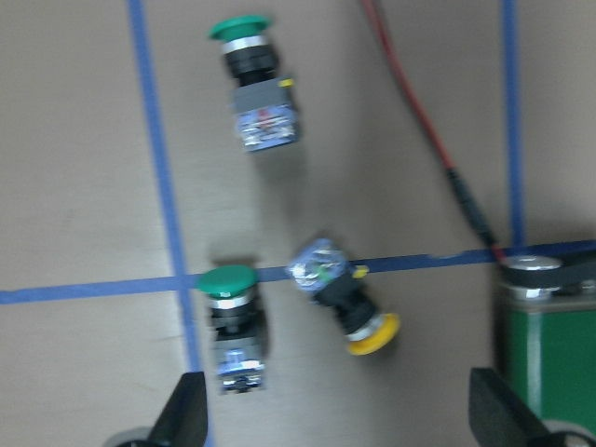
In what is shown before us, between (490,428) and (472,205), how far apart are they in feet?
0.629

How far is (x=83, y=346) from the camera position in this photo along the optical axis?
309mm

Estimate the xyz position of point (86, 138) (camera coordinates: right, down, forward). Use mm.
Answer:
(-143, -58, 287)

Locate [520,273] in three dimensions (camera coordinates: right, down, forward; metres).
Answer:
(0.120, 0.026, 0.237)

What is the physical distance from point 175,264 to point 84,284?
65mm

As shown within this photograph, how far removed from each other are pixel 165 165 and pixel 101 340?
0.441ft

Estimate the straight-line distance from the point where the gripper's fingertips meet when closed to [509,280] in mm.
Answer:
138

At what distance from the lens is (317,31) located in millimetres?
281

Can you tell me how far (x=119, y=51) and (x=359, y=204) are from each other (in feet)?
0.614

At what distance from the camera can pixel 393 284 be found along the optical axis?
12.16 inches

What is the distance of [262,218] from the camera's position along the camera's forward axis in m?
0.299

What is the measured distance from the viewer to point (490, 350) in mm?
317

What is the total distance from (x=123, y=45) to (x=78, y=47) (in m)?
0.029

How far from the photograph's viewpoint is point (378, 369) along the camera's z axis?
31.8cm

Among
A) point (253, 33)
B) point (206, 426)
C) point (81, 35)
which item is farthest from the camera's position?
point (81, 35)

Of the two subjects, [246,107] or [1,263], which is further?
[1,263]

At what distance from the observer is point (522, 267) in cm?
23.7

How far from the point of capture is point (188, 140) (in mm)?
289

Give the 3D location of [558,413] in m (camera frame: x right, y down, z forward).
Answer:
(0.149, 0.109, 0.248)

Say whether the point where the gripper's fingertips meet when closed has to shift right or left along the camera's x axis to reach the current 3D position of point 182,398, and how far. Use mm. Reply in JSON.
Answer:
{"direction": "left", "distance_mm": 47}

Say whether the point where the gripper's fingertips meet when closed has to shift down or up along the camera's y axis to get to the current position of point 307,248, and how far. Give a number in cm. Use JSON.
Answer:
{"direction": "up", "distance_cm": 4.2}

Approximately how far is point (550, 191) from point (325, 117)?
16.5 centimetres

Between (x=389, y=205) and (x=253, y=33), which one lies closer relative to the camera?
(x=253, y=33)

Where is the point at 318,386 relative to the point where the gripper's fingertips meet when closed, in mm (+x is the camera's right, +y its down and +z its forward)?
(1, 62, 159)

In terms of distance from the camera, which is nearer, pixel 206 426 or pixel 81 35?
pixel 206 426

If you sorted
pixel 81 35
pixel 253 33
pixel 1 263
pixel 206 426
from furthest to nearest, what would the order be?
pixel 1 263, pixel 81 35, pixel 253 33, pixel 206 426

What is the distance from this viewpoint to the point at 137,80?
0.283 m
